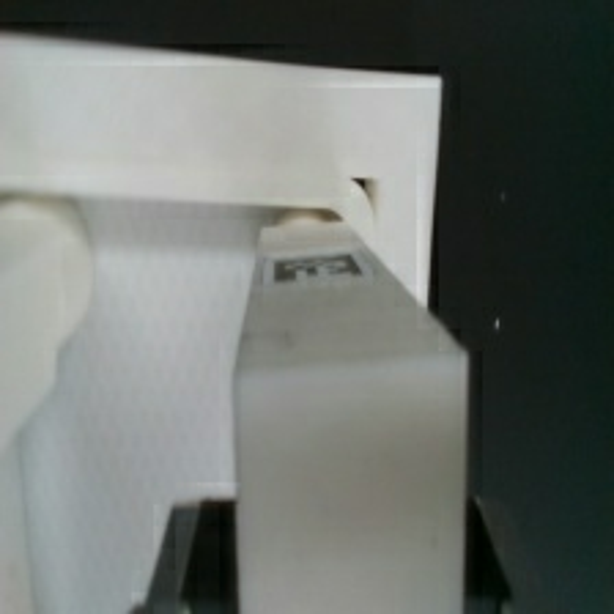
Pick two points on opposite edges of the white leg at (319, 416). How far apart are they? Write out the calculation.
Physical size ≈ 3.5 cm
Opposite edges: (237, 416), (467, 416)
Apparent size = 467 - 237 = 230 px
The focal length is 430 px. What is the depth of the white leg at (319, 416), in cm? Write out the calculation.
Distance = focal length × physical size / apparent size = 430 × 3.5 / 230 = 6.5 cm
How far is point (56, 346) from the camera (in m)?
0.16
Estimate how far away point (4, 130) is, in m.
0.14
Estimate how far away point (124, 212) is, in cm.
17.6
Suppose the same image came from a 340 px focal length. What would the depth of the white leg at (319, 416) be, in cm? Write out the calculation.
Distance = focal length × physical size / apparent size = 340 × 3.5 / 230 = 5.2 cm
